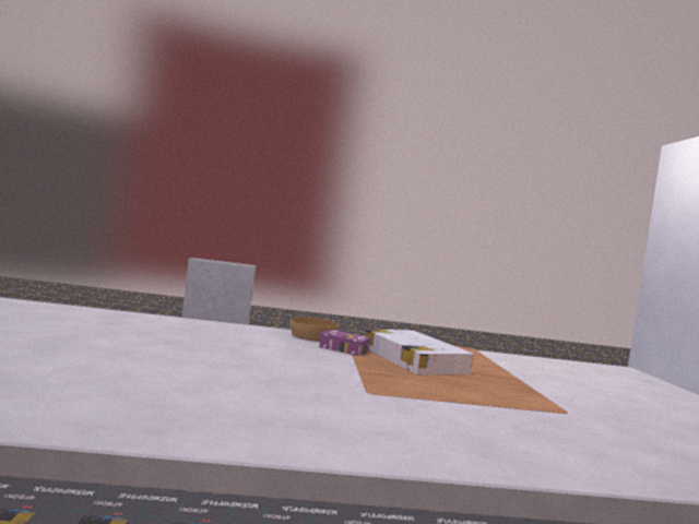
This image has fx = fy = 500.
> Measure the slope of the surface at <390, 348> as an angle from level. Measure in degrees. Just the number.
90
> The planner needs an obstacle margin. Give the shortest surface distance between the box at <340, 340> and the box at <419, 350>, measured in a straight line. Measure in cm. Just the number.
0.7
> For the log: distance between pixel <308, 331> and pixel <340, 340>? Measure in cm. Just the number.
8.3
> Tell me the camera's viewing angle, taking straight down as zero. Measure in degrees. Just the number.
88
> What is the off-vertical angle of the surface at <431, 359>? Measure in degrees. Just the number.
1
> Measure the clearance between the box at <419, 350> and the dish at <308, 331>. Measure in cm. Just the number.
5.8
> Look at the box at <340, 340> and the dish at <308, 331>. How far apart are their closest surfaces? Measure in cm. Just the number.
1.0
